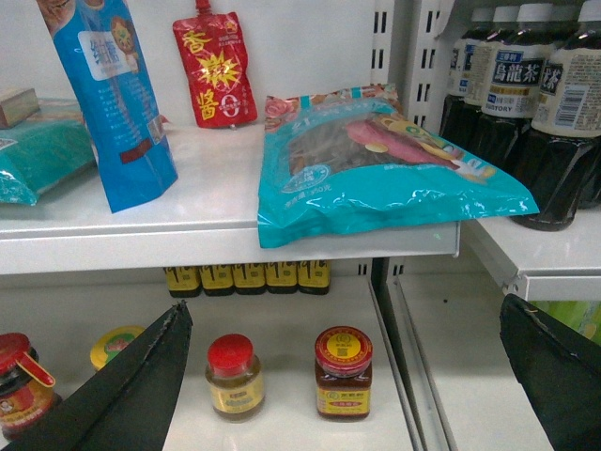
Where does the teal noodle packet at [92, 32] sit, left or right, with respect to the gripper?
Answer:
Left.
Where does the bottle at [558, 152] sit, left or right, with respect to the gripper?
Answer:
Right.
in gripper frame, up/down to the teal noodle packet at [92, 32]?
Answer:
Up 5.8 cm.
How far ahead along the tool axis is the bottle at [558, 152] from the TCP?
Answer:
27.8 cm.
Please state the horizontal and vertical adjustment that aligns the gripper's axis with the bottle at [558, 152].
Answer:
Right 23.6 cm and down 4.6 cm.
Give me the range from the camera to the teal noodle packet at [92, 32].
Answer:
28.3 cm.
